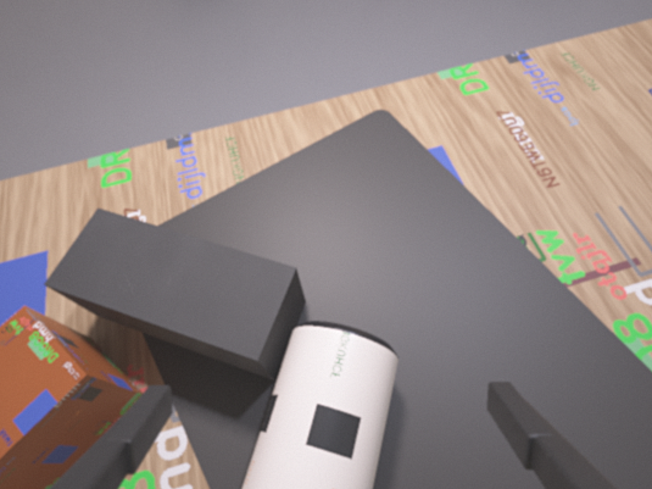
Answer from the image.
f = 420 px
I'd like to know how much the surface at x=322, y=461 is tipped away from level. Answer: 11°
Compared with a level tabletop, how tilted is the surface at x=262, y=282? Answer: 0°
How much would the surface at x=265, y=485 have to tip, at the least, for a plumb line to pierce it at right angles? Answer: 33°
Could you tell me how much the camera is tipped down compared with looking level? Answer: 62°
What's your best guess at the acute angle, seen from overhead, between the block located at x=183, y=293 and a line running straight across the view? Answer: 19°
